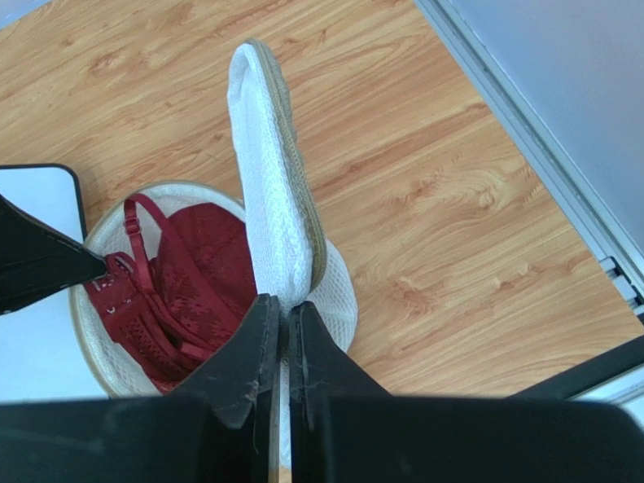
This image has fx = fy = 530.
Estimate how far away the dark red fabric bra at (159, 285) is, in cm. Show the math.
Real size: about 12.0 cm
Opposite edges: (107, 333), (235, 216)
Apparent size = sqrt((235 - 107)^2 + (333 - 216)^2) = 173 px
Depth = focal length * real size / apparent size = 530 * 12.0 / 173 = 36.8 cm
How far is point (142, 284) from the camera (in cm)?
36.1
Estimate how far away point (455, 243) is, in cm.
49.1
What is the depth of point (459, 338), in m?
0.465
